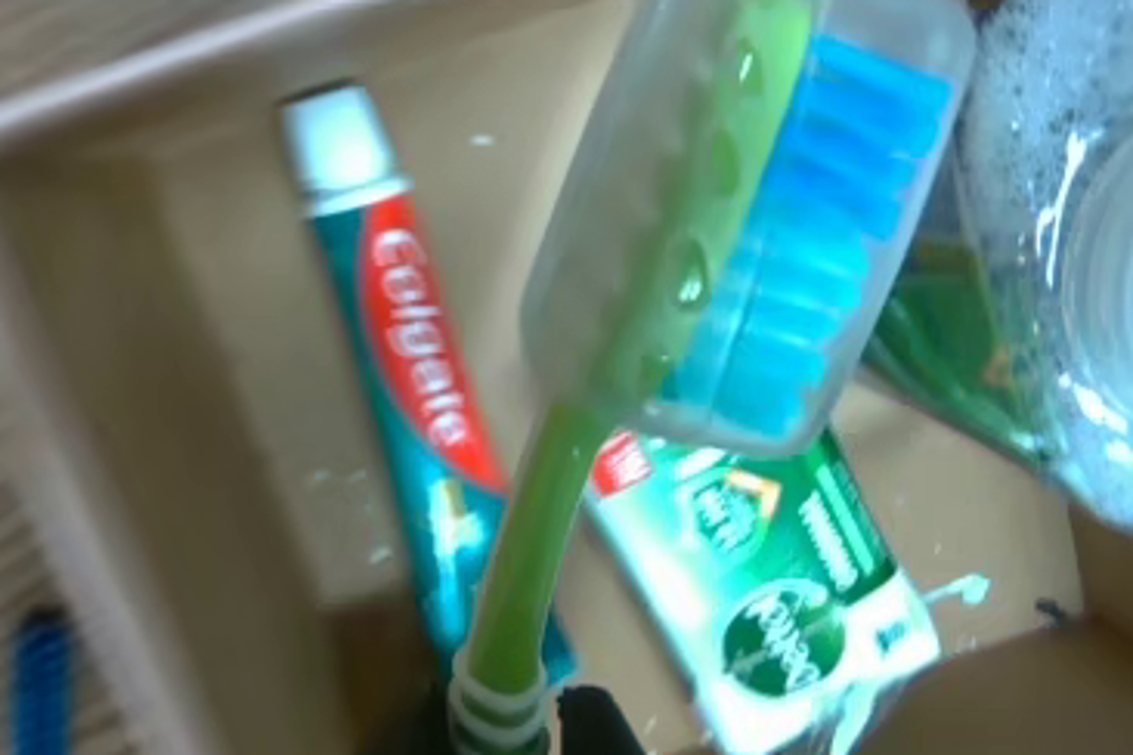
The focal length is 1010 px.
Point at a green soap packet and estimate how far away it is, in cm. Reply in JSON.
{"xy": [778, 595], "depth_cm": 21.6}
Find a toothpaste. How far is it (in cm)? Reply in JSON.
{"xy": [447, 481], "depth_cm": 21.6}
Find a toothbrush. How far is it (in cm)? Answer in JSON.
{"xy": [716, 264], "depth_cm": 8.9}
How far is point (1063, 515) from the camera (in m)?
0.25
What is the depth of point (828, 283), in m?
0.09
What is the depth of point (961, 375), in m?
0.15
